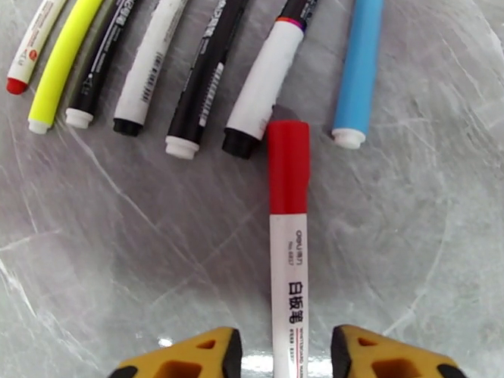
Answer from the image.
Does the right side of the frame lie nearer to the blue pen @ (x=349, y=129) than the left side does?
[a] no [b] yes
[b] yes
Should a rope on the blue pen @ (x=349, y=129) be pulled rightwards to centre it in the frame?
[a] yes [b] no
[b] no
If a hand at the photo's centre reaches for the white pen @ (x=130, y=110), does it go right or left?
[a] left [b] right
[a] left
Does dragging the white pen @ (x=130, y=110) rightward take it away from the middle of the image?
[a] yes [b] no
[b] no
